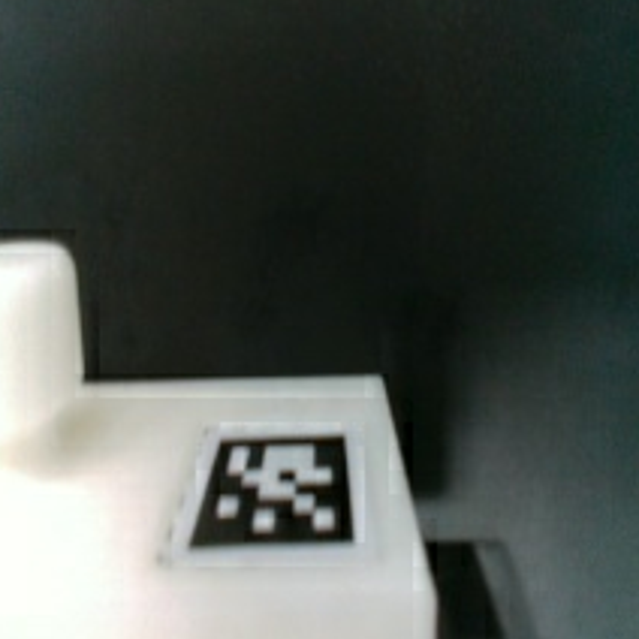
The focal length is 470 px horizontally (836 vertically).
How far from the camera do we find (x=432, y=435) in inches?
3.89

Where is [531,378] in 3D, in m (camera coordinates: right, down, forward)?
(0.043, 0.007, 0.097)

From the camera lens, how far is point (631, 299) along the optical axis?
0.308 ft

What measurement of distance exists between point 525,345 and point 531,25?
0.03 meters

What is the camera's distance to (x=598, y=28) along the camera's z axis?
85 millimetres

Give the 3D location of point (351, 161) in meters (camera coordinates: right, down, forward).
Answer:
(0.006, -0.017, 0.089)

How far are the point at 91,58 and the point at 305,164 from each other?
1.57 inches

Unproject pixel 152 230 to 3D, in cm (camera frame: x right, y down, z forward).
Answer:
(-3.2, -1.0, 9.2)

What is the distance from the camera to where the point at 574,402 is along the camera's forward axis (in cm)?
9.7

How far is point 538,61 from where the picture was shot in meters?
0.09

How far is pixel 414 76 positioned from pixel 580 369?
0.156 feet

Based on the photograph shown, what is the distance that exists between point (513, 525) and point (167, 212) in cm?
8.0

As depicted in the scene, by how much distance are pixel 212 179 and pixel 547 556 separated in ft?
0.27

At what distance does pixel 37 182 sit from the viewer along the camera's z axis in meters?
0.09

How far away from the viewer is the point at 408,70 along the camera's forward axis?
87mm

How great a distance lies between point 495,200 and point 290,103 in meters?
0.04

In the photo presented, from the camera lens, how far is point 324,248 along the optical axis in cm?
9.2

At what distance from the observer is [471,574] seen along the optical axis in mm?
104
